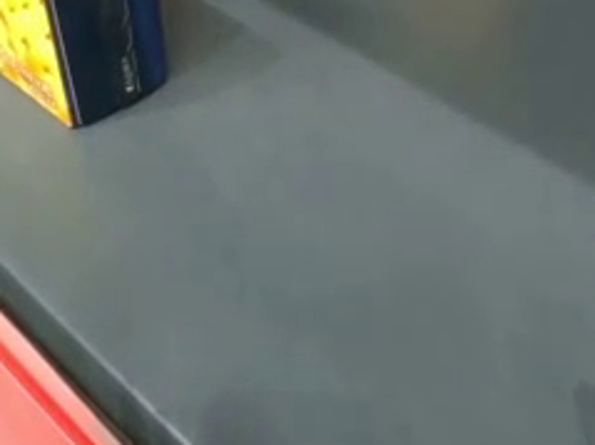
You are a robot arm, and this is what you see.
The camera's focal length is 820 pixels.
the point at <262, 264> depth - 20 centimeters.
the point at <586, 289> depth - 20 centimeters.
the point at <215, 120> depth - 24 centimeters.
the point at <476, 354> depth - 18 centimeters.
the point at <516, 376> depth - 18 centimeters.
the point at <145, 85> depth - 24 centimeters.
